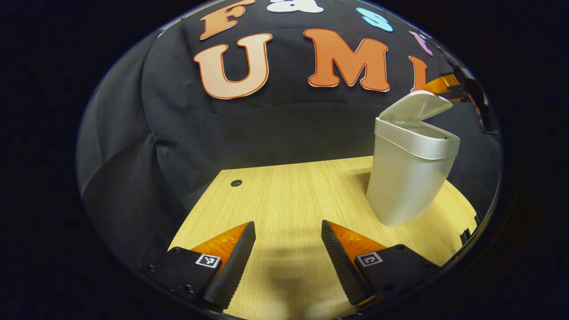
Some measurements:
1. Pixel (267,90) or pixel (354,244), which one's closer?
Pixel (354,244)
2. the depth at pixel (335,60), in inches? Round it.
Approximately 14 inches
3. distance from pixel (267,90) to pixel (183,234), in inches? Round it.
Approximately 24 inches
4. What distance is there between pixel (328,228) and pixel (335,60), in inches? Round it.
Approximately 22 inches
5. Depth estimate for pixel (183,234), please. Use inches. Round it.
Approximately 12 inches
